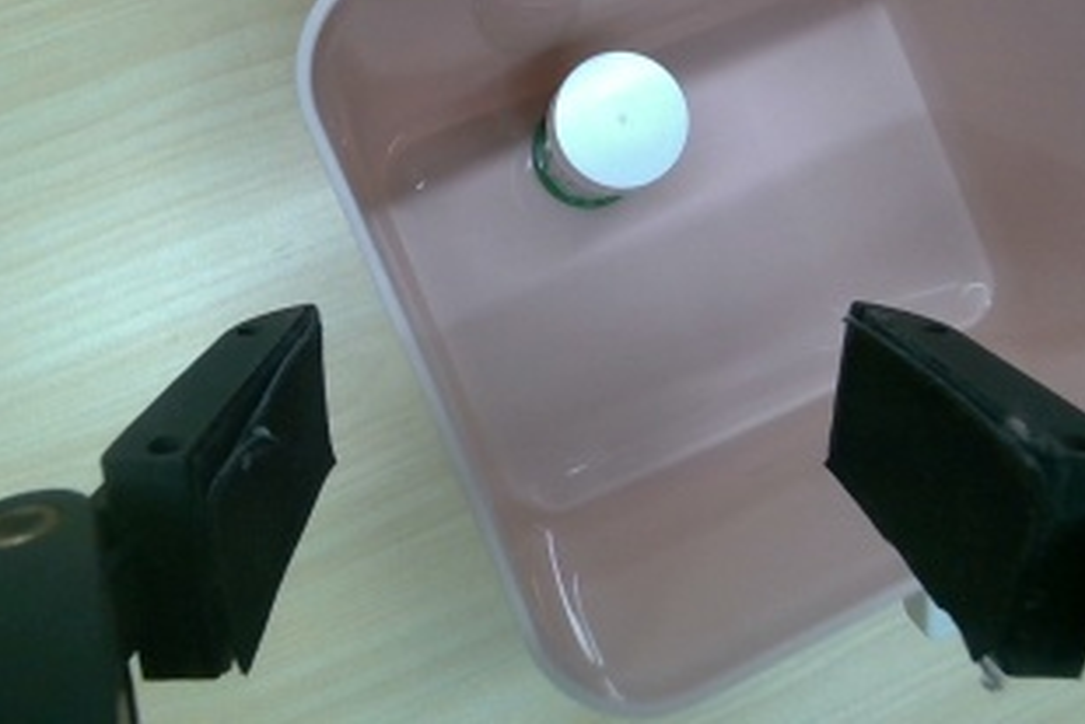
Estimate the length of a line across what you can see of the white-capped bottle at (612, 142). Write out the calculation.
Real span ≈ 4.2 cm
Endpoints: (612, 54), (612, 197)
Span in pixels = 197 - 54 = 143 px
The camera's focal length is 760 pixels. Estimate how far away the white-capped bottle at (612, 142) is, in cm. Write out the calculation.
Distance = focal length * real span / span in pixels = 760 * 4.2 / 143 = 22.3 cm
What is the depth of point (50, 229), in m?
0.257
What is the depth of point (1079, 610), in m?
0.071
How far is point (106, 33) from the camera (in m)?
0.259
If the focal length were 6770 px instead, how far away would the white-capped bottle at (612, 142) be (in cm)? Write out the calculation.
Distance = focal length * real span / span in pixels = 6770 * 4.2 / 143 = 198.8 cm
